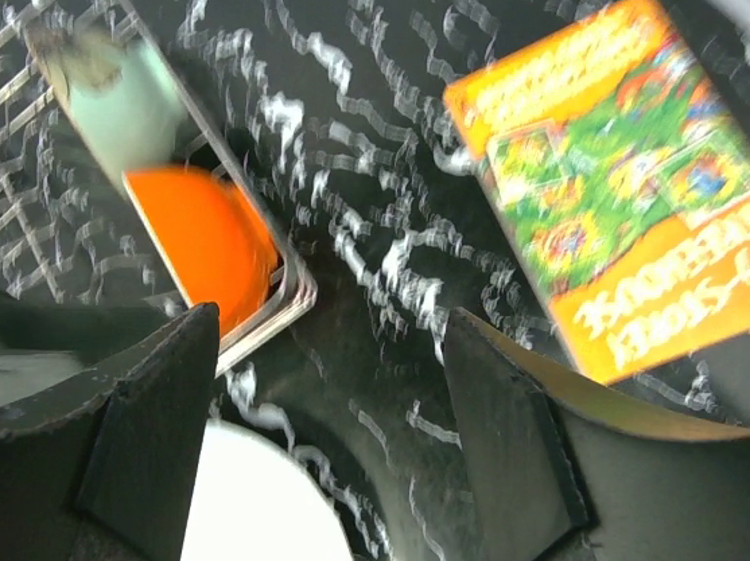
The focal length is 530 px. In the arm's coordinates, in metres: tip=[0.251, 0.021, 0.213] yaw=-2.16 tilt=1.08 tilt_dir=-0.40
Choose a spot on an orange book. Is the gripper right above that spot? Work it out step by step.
Orange book: pixel (618, 168)
Where the gripper would land: (439, 333)
Error right in the image ≈ 0.110 m
Error up in the image ≈ 0.091 m
Image right, in the arm's axes = (cos(yaw), sin(yaw)) = (cos(-2.16), sin(-2.16)) = (-0.556, -0.831)
Image up, in the arm's axes = (-sin(yaw), cos(yaw)) = (0.831, -0.556)
Move = error right · image right + error up · image up = 0.110 · (-0.556, -0.831) + 0.091 · (0.831, -0.556) = (0.014, -0.142) m
Target = tip + move = (0.251, 0.021) + (0.014, -0.142) = (0.265, -0.121) m
Distance to move = √(0.014² + (-0.142)²) = 0.143 m
Lined up (within 0.02 m)? 0.143 ≥ 0.02, so no
